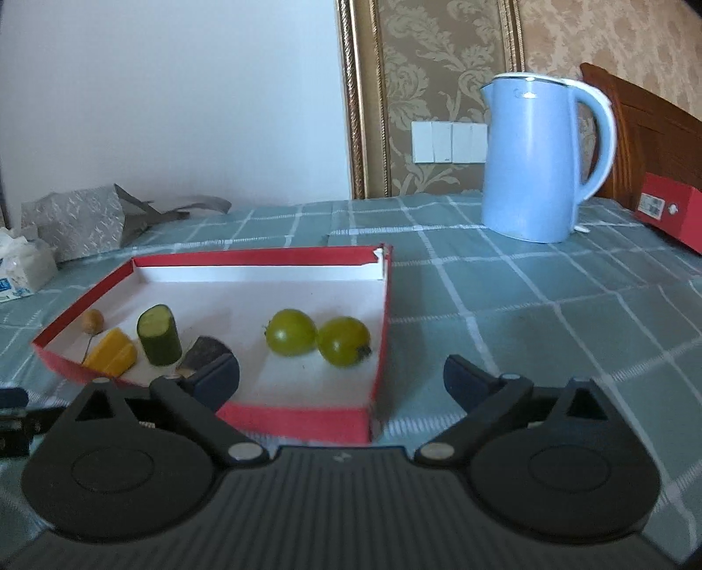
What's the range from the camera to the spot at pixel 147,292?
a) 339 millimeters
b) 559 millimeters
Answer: a
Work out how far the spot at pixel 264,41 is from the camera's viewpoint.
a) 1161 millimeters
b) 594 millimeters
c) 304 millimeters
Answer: b
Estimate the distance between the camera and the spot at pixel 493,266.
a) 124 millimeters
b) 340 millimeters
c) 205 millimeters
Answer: b
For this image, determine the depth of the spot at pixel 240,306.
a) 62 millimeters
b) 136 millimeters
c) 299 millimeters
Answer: c
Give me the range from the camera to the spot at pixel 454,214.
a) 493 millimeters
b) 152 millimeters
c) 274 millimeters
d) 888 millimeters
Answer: a
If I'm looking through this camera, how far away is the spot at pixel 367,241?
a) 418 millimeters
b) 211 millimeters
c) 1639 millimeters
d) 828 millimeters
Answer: a
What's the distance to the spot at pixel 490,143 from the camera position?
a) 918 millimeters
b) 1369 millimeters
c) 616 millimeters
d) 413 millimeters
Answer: d
